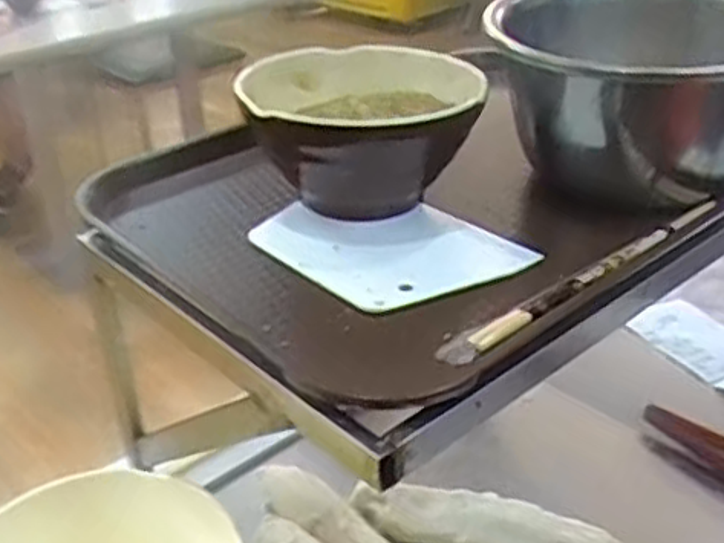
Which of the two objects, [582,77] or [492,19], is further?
[492,19]

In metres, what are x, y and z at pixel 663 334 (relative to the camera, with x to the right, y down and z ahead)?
(0.282, 0.058, 0.840)

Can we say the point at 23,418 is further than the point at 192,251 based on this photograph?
Yes

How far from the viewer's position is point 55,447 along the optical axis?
191.1 cm

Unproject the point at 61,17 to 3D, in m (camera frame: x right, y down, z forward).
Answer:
(-0.793, -0.672, 2.294)

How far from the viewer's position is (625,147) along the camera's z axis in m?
0.497

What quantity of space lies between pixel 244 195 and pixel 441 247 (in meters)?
0.125

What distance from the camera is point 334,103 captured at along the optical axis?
1.802 feet

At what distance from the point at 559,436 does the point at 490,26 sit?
1.154 feet

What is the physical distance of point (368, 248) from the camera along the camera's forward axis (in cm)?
49.1

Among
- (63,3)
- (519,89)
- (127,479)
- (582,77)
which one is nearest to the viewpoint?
(582,77)

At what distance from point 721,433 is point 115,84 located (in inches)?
84.40

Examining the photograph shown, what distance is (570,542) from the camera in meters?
0.614

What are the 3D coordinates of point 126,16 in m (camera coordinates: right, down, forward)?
(-0.644, -0.699, 2.378)

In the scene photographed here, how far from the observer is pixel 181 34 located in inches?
94.22

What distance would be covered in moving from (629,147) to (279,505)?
1.170 feet

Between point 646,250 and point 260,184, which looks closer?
point 646,250

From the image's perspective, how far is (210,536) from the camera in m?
0.556

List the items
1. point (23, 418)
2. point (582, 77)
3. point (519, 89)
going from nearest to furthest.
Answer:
point (582, 77), point (519, 89), point (23, 418)

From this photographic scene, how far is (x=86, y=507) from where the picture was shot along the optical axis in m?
0.564

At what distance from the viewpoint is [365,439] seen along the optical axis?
367 millimetres

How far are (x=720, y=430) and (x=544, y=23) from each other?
1.198ft

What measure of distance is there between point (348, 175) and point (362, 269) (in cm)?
6.0
